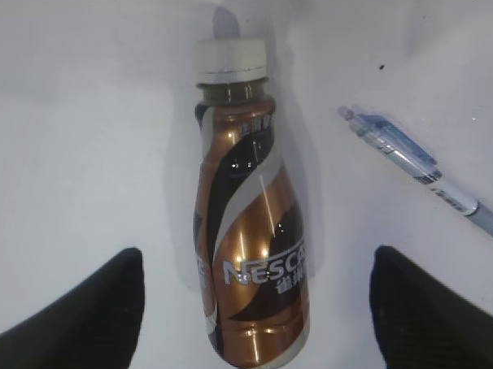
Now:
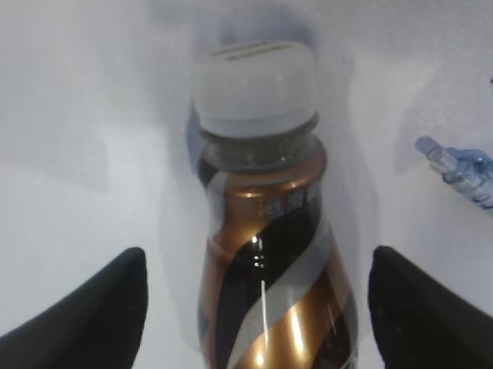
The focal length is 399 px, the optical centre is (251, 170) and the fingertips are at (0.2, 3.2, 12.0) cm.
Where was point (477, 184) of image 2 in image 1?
[378, 135]
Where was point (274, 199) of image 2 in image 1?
[243, 122]
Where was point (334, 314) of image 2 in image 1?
[283, 208]
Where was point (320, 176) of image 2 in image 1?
[271, 113]
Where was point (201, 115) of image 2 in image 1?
[196, 76]
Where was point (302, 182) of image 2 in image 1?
[259, 114]
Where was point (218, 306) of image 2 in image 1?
[208, 203]
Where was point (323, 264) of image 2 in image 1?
[275, 173]
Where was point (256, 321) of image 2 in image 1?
[233, 208]
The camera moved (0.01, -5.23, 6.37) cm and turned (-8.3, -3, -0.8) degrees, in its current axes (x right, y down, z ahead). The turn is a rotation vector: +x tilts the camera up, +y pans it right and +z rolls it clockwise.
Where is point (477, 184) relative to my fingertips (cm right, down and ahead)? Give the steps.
In image 1: (378, 135)
Lens distortion: small
Corrected for the turn = (378, 135) rotated by (8.3, 3, 0.8) degrees = (406, 76)
Parallax in y = 76 - 184 = -108 px
Pixels from centre = 76 - 170 = -94 px
Depth = (focal length · move down - pixels from centre · move ahead) / parallax = (399 · (-5.23) - (-94) · 6.37) / (-108) = (-2086.77 - (-598.78)) / (-108) = -1487.99 / (-108) = 13.8 cm
Right of the camera = (x - centre x) · depth / focal length = (477 - 251) · 13.8 / 399 = 7.8 cm
Down from the camera = (y - centre y) · depth / focal length = (184 - 170) · 13.8 / 399 = 0.5 cm
From the fingertips = (right, down, depth) - fingertips = (7.8, 0.5, 13.8) - (0.2, 3.2, 12.0) = (7.6, -2.7, 1.8) cm
Between the fingers? no
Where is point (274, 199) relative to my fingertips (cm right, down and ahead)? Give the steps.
In image 1: (243, 122)
Lens distortion: small
Corrected for the turn = (243, 122) rotated by (8.3, 3, 0.8) degrees = (265, 62)
Parallax in y = 62 - 199 = -137 px
Pixels from centre = 62 - 170 = -108 px
Depth = (focal length · move down - pixels from centre · move ahead) / parallax = (399 · (-5.23) - (-108) · 6.37) / (-137) = (-2086.77 - (-687.96)) / (-137) = -1398.81 / (-137) = 10.2 cm
Right of the camera = (x - centre x) · depth / focal length = (274 - 251) · 10.2 / 399 = 0.6 cm
Down from the camera = (y - centre y) · depth / focal length = (199 - 170) · 10.2 / 399 = 0.7 cm
From the fingertips = (right, down, depth) - fingertips = (0.6, 0.7, 10.2) - (0.2, 3.2, 12.0) = (0.4, -2.5, -1.8) cm
Between the fingers? no
